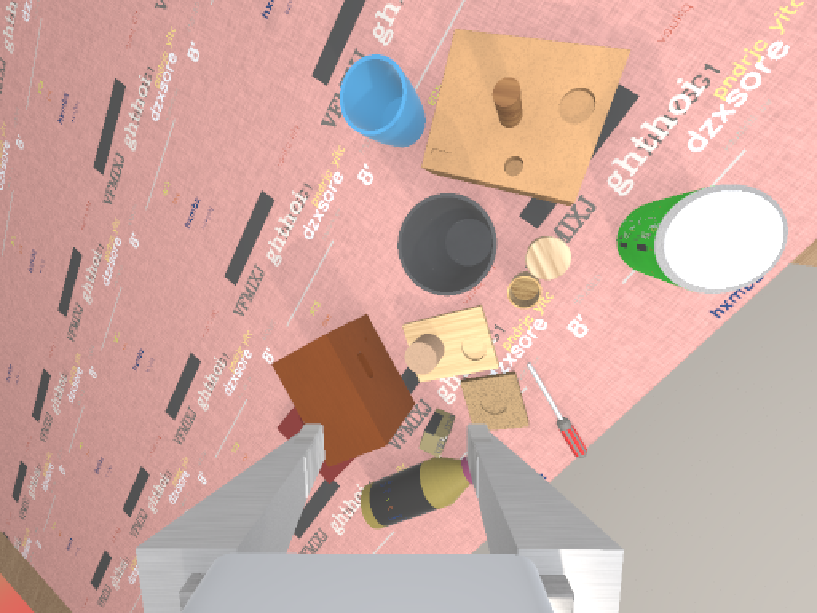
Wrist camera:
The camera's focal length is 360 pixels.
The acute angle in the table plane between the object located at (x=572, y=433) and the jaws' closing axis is 58°.
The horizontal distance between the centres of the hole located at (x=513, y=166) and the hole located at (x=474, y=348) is 18.5 cm.
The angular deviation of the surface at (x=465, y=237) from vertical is 90°.
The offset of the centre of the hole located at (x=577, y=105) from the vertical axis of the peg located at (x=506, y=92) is 5.2 cm.
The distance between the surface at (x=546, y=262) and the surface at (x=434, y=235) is 11.2 cm.
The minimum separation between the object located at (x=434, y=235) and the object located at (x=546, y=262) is 2.5 cm.
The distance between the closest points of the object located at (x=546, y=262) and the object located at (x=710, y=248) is 4.5 cm.
